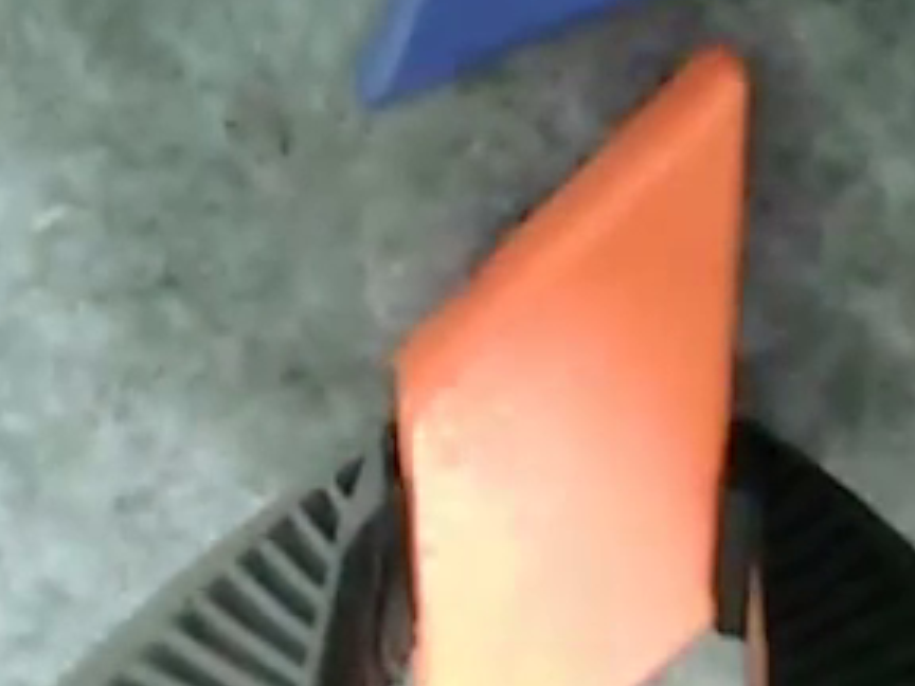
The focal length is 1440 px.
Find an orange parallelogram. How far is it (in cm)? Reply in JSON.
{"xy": [563, 395], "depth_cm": 10.0}
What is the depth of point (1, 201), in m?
0.10
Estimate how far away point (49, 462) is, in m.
0.11
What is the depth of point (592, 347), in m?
0.10
